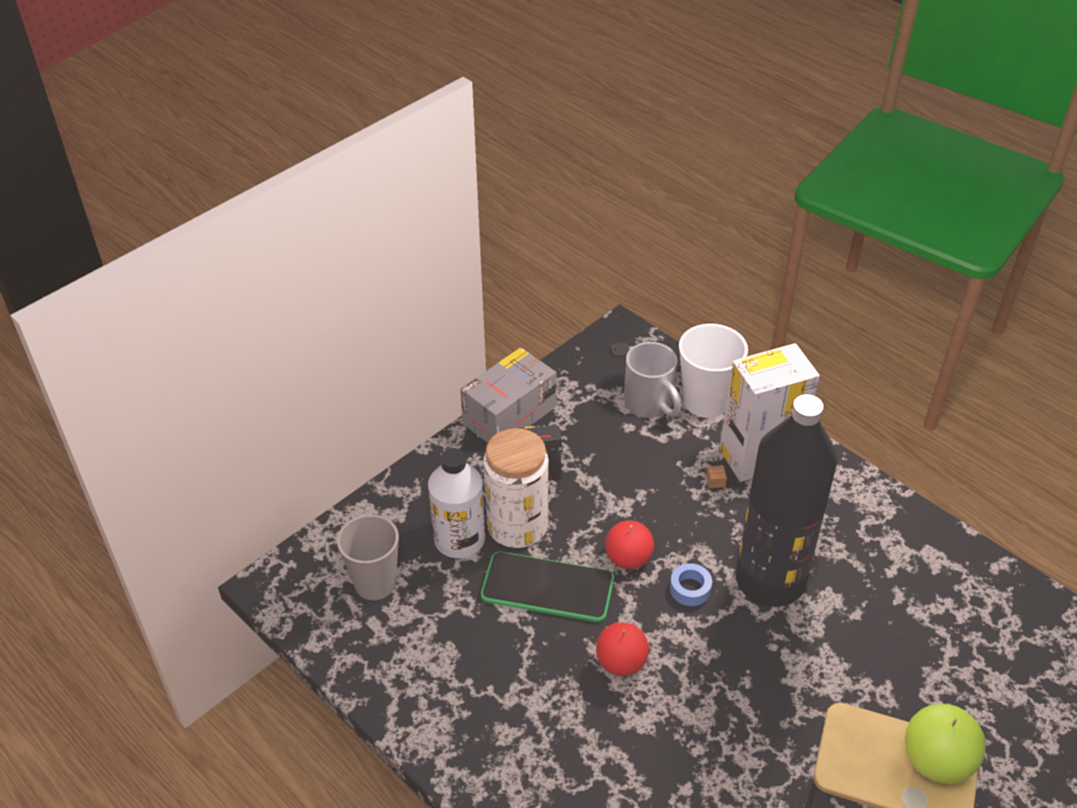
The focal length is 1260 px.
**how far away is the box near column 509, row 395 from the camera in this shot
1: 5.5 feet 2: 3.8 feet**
1

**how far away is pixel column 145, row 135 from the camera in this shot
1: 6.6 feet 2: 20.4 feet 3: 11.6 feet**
3

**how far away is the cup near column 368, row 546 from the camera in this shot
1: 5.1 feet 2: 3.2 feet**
1

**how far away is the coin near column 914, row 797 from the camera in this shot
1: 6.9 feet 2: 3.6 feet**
2

